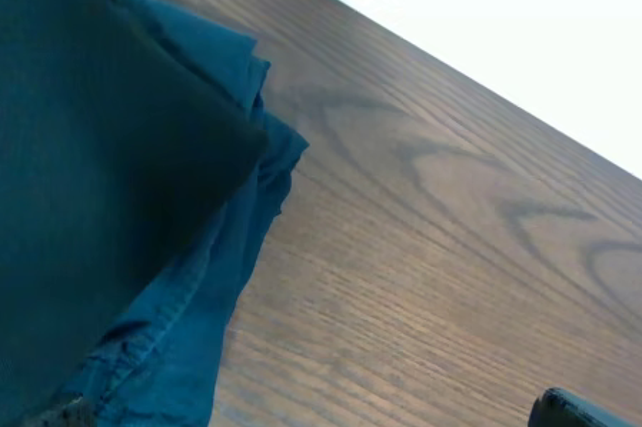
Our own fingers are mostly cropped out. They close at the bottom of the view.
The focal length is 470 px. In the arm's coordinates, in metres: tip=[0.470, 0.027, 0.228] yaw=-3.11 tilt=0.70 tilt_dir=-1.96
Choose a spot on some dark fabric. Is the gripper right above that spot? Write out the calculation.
Dark fabric: pixel (52, 152)
Spot straight below the gripper: (213, 364)
Gap right in the image ≈ -0.073 m
Gap up in the image ≈ 0.085 m
Image right, in the arm's axes = (cos(yaw), sin(yaw)) = (cos(-3.11), sin(-3.11)) = (-1.000, -0.032)
Image up, in the arm's axes = (-sin(yaw), cos(yaw)) = (0.032, -1.000)
Move = gap right * image right + gap up * image up = -0.073 * (-1.000, -0.032) + 0.085 * (0.032, -1.000) = (0.076, -0.083) m
Target = tip + move = (0.470, 0.027) + (0.076, -0.083) = (0.546, -0.056) m
Distance to move = sqrt(0.076^2 + (-0.083)^2) = 0.113 m
Lined up (within 0.02 m)? 0.113 >= 0.02, so no
